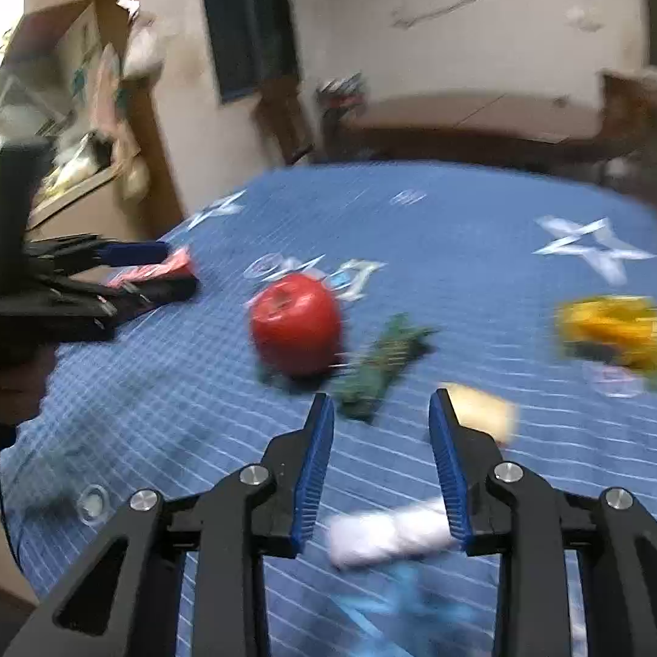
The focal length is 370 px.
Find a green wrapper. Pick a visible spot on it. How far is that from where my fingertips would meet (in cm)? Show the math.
Where the fingertips would meet: pixel (387, 419), depth ≈ 12.9 cm
Green wrapper: pixel (382, 366), depth ≈ 25.8 cm
Forward = object depth - fingertip depth = 25.8 - 12.9 = 12.9 cm
Right of the fingertips ≈ -0.2 cm
Down from the fingertips ≈ -0.2 cm
Total distance = √(forward² + right² + down²) = √(12.9² + (-0.2)² + (-0.2)²) = 12.9 cm
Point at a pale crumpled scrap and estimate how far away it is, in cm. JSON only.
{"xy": [482, 409], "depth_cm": 21.3}
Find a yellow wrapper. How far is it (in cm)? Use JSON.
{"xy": [615, 330], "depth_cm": 24.6}
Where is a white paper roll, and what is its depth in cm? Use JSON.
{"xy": [392, 529], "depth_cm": 17.2}
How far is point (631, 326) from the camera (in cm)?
24.1
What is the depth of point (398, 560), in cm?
17.0
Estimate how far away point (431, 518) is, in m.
0.174
